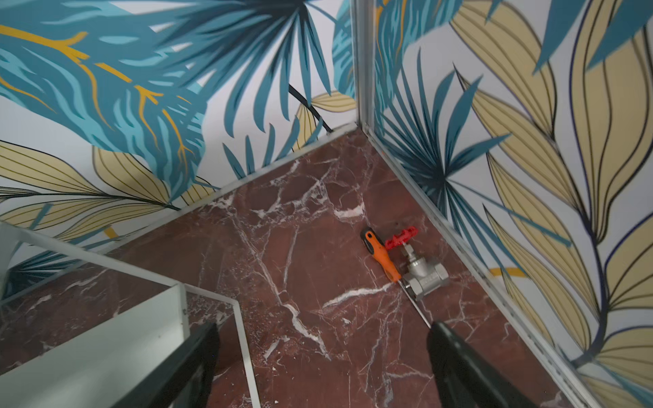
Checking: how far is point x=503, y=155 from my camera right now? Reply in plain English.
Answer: The range from the camera to point x=503, y=155 is 299 millimeters.
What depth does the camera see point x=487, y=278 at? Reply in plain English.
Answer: Point x=487, y=278 has a depth from the camera of 391 millimeters.
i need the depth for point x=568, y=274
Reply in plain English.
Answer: The distance from the camera to point x=568, y=274 comes out to 293 millimeters.
